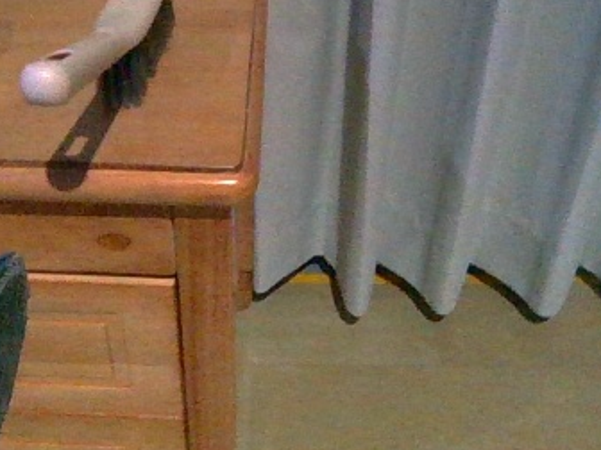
> From the camera's view, to sweep the brush located at (106,33) away from the gripper, do you sweep to the right?
no
> In the camera image, does the brush located at (106,33) fail to be on the gripper's right?
yes
> Sideways bump of the nightstand located at (192,168) with the gripper: leading edge is left or right, camera view?
left
